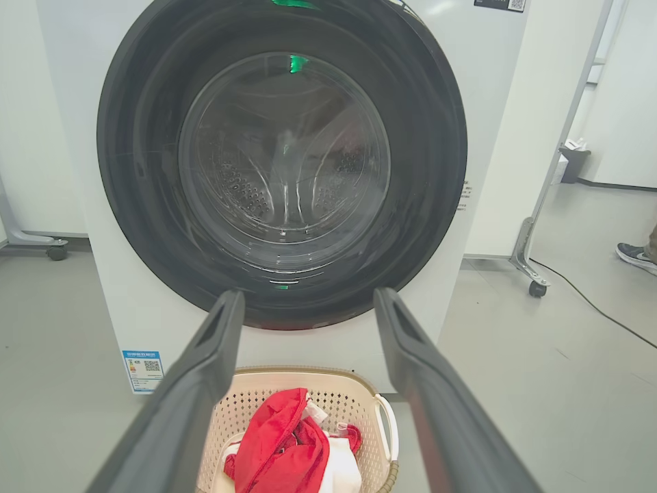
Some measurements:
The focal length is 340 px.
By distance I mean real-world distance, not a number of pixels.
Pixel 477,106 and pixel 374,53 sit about 13.3 cm from each other.
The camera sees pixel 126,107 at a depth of 31.0 cm.
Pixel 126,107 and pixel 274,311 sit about 29.0 cm from each other.
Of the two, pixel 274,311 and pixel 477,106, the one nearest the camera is pixel 477,106.
